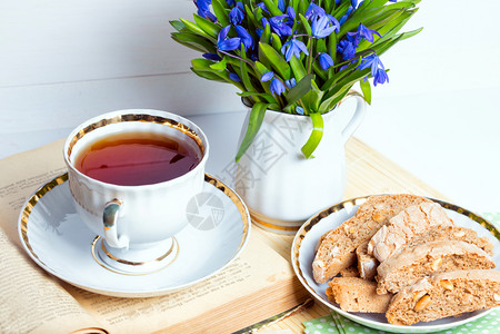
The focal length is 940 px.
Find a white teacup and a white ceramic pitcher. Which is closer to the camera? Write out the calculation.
White teacup: at (139, 205), depth ~ 57.3 cm
White ceramic pitcher: at (289, 169), depth ~ 65.2 cm
Comparison: 57.3 < 65.2
Closer: white teacup
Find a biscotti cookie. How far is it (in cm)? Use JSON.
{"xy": [429, 263], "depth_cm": 58.8}
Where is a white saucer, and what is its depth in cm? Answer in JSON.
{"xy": [90, 274], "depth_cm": 60.3}
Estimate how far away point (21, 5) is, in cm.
77.3
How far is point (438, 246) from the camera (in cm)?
59.4
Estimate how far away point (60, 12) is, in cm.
78.7
